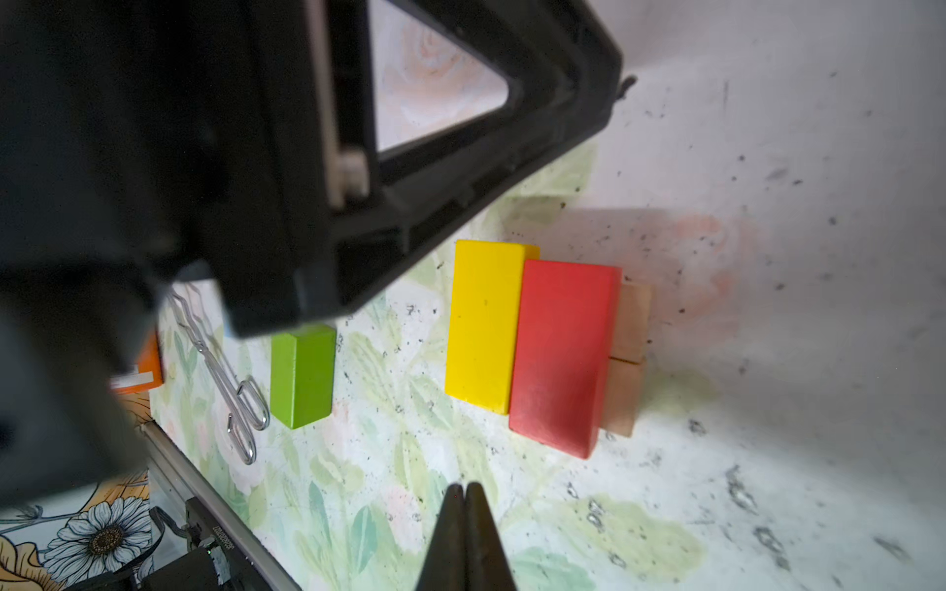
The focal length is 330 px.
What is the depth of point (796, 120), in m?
0.096
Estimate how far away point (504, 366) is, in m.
0.123
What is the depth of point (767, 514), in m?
0.107
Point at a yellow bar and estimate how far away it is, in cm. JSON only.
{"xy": [488, 269], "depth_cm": 12.4}
